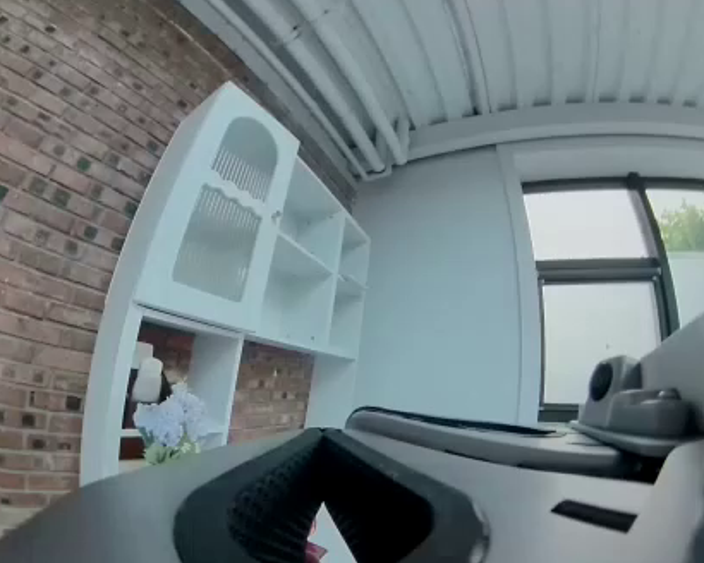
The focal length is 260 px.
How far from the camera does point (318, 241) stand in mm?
1149

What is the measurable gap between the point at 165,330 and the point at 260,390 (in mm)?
502

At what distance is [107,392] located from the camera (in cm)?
33.2

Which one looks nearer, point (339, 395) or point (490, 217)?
point (339, 395)

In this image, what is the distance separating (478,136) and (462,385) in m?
1.564

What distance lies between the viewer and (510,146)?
1.585 m

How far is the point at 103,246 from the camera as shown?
1.744 ft

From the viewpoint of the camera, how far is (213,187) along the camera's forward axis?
21.62 inches

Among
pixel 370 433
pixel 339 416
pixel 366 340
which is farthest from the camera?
pixel 366 340

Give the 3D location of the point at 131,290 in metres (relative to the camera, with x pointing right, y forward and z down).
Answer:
(-0.420, 0.393, 0.010)

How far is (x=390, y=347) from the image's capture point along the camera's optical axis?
4.658ft

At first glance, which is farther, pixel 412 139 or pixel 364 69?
pixel 412 139

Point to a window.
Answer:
[619, 299]

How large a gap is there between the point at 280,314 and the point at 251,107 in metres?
0.784

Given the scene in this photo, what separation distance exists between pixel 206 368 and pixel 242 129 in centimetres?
69.2

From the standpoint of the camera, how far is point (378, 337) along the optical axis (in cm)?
147.1

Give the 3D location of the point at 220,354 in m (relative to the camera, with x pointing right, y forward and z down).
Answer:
(-0.350, 0.621, 0.194)

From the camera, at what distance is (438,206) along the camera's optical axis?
1661mm
